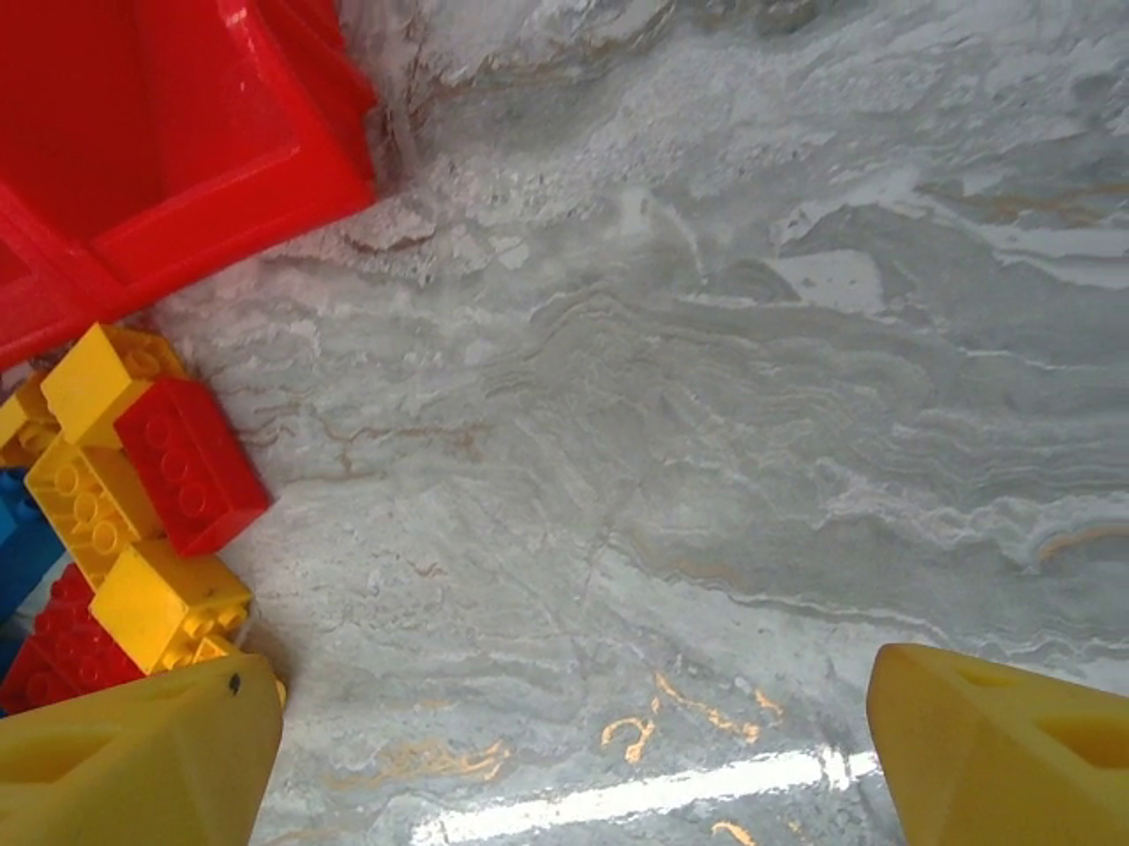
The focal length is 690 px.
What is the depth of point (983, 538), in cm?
19.6
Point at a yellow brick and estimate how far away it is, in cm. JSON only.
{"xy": [115, 362], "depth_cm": 26.3}
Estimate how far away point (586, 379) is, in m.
0.237
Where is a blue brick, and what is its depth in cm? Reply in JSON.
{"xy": [29, 541], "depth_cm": 28.3}
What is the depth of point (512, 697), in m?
0.236
